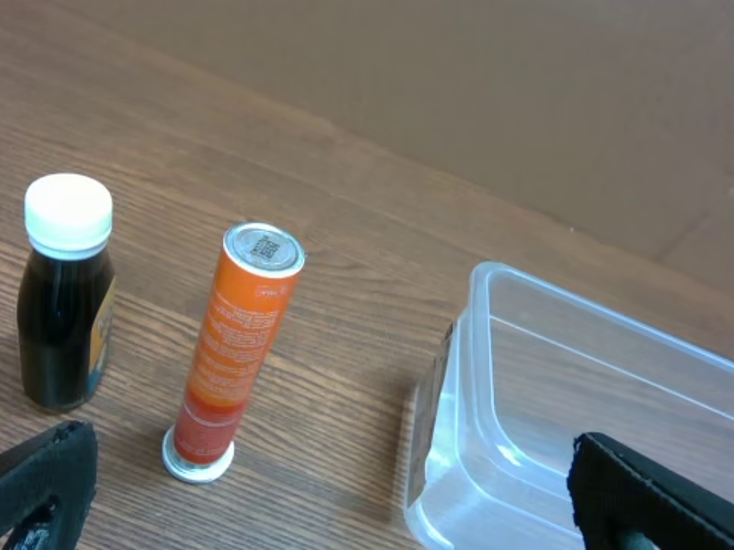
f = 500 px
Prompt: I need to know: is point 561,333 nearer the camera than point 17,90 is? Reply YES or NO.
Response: YES

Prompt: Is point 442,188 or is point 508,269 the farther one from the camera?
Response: Point 442,188, by depth.

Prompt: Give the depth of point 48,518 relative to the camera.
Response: I'd estimate 78 mm.

